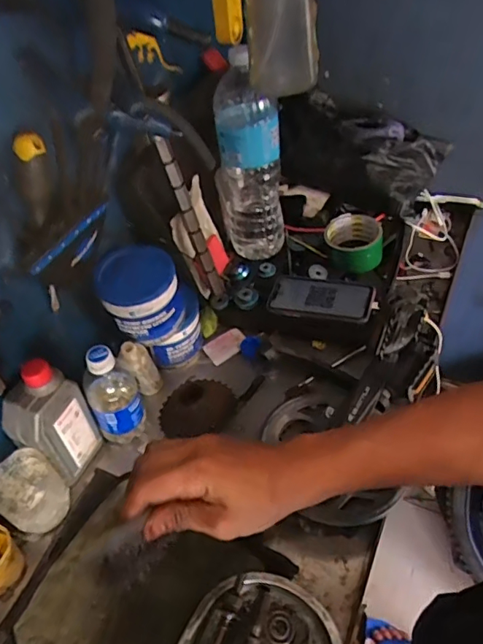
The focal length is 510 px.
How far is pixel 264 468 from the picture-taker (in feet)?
1.246

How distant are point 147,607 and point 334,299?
0.462 m

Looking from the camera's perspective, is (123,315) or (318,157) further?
(318,157)

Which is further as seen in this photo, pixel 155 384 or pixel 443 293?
pixel 443 293

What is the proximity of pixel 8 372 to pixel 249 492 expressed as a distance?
13.44 inches

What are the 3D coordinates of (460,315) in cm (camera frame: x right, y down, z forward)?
(48.1, -1.5, 111.9)

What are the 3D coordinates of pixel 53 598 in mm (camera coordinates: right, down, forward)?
(-208, 306, 565)

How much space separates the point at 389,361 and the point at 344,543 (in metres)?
0.247

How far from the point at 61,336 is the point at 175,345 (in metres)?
0.161

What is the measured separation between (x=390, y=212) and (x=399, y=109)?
0.182 m

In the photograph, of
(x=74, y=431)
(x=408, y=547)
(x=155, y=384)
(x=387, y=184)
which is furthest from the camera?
(x=408, y=547)

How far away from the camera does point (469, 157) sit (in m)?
0.870

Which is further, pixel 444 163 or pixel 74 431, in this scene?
pixel 444 163

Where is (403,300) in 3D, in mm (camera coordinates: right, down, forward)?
(194, -26, 613)

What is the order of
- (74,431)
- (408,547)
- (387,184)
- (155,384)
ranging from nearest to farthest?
(74,431), (155,384), (387,184), (408,547)

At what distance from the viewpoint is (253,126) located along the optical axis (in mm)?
690

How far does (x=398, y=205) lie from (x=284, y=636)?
625mm

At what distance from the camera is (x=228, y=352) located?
2.586 feet

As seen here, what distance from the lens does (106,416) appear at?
2.096 ft

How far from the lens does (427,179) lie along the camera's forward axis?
0.875 m

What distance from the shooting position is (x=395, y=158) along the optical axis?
835mm

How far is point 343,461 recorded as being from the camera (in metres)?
0.395

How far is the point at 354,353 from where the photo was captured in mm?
757
